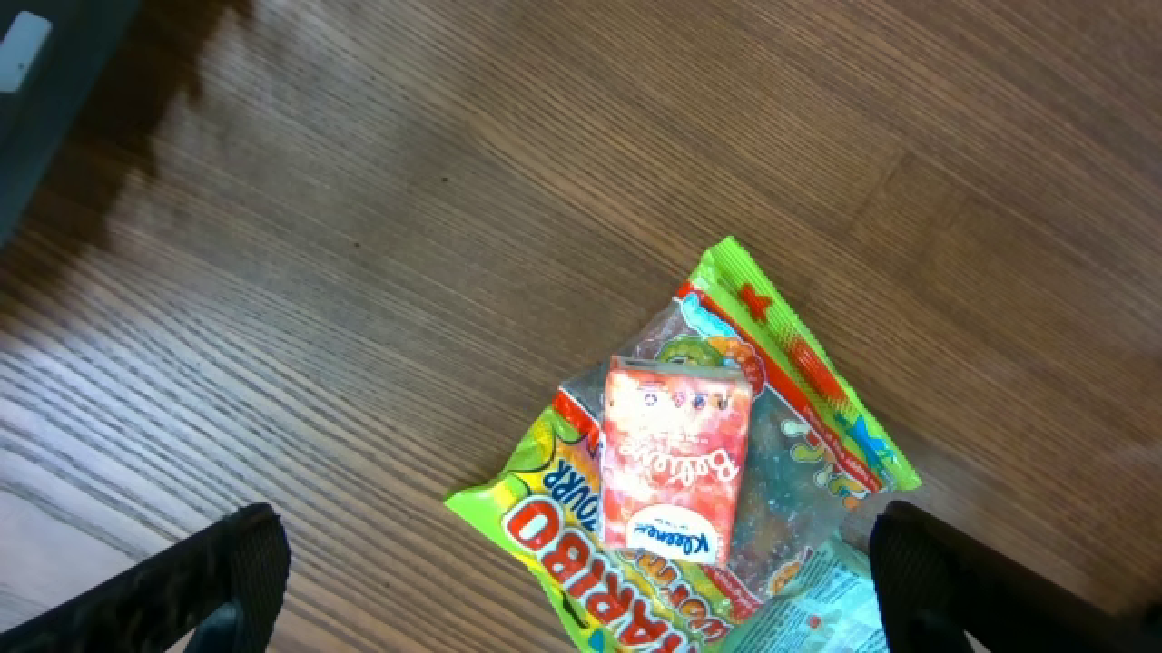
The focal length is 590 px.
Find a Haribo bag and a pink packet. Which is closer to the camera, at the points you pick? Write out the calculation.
Haribo bag: at (640, 601), depth ≈ 24.9 cm
Pink packet: at (676, 405), depth ≈ 20.7 cm
Comparison: 20.7 < 24.9
Answer: pink packet
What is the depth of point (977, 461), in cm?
28.1
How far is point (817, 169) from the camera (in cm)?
25.5
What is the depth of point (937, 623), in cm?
8.1
